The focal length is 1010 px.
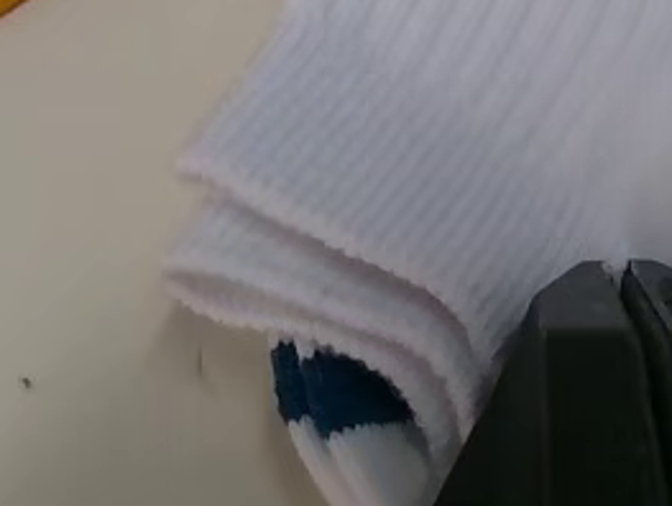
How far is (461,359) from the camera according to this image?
0.286ft

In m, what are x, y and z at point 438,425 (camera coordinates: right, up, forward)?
(0.009, -0.015, 0.088)

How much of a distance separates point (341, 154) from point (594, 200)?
25 mm

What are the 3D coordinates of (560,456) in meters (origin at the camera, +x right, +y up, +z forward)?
(0.014, -0.013, 0.064)

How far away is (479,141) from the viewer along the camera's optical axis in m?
0.10

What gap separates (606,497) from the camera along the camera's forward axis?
0.201 feet

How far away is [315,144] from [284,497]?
0.112 feet

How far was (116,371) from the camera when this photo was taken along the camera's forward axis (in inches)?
4.33

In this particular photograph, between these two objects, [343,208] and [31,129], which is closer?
[343,208]

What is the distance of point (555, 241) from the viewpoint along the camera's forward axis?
3.71 inches

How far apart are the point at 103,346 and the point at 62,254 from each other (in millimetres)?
12

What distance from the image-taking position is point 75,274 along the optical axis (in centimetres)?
11.6

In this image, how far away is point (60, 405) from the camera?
0.11 metres

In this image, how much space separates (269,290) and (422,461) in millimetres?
20

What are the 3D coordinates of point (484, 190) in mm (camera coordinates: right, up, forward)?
(14, 6, 95)

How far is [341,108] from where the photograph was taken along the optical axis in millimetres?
98

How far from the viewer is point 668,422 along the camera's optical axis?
2.58 inches

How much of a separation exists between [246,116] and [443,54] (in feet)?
0.07

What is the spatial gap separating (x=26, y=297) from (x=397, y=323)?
0.05 m
